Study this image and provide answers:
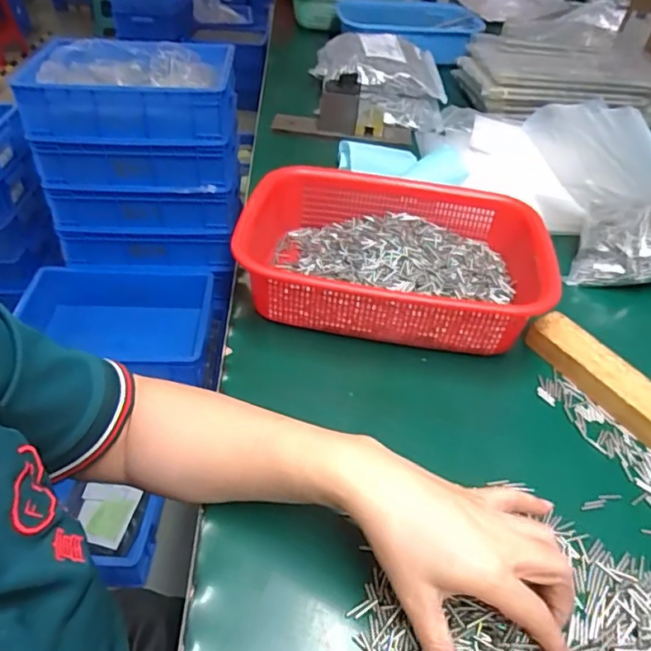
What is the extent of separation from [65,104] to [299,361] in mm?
852

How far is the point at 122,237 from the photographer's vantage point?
1.240 meters

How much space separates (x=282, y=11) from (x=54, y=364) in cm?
133.7

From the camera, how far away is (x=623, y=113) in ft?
1.749

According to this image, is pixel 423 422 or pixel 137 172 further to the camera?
pixel 137 172

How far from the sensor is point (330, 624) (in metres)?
0.321

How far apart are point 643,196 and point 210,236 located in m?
0.899

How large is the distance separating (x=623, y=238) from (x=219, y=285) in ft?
3.071

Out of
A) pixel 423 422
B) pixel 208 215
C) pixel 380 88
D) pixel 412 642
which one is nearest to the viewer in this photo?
pixel 412 642

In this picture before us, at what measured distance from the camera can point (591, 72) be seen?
93.5 cm

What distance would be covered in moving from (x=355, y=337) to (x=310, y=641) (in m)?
0.268

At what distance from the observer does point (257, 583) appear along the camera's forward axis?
0.339 m

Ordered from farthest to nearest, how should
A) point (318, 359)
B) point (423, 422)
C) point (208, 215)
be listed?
point (208, 215) > point (318, 359) > point (423, 422)

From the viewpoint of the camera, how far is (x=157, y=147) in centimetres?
111.3

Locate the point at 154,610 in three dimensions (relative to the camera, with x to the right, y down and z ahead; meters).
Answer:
(-0.154, 0.256, 0.478)

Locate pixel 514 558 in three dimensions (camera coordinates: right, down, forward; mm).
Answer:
(105, 130, 305)

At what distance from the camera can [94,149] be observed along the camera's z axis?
3.632 feet

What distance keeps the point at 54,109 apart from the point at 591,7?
1187 millimetres

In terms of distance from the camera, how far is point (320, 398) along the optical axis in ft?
1.507

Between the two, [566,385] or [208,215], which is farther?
[208,215]

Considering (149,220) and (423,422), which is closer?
(423,422)

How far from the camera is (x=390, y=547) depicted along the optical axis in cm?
30.2

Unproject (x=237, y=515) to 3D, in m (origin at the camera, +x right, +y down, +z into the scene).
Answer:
(-0.061, 0.132, 0.374)
